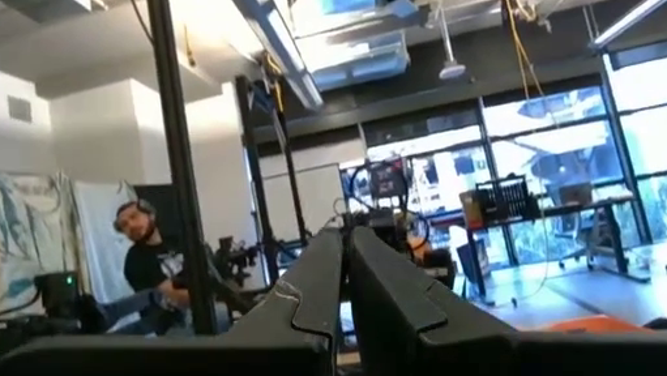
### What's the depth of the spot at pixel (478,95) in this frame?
~4957 mm

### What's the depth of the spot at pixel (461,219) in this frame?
~4746 mm

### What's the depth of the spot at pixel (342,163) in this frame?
~5219 mm

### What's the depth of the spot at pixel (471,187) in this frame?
~4516 mm

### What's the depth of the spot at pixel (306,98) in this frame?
~4938 mm

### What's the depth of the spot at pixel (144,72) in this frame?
~3912 mm

